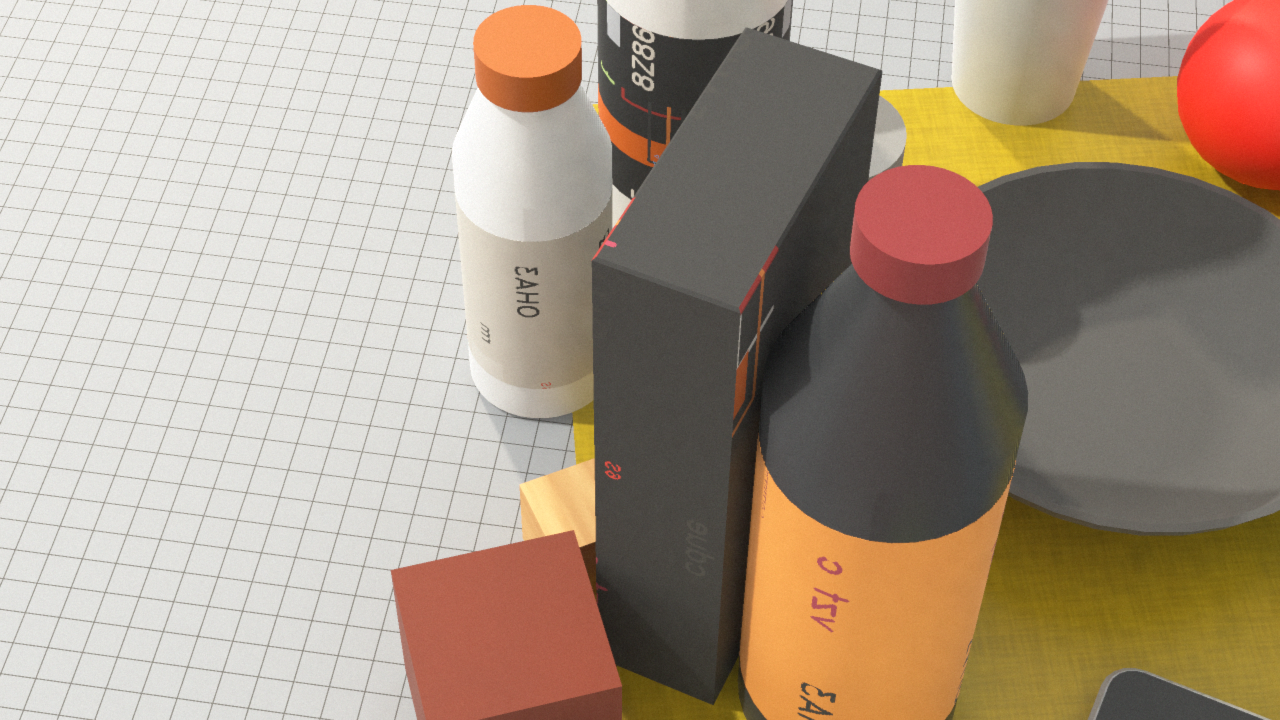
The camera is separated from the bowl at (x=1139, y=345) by 68.7 centimetres.
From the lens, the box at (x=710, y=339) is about 48.1 centimetres away.
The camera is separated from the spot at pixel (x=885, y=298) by 46.1 centimetres.
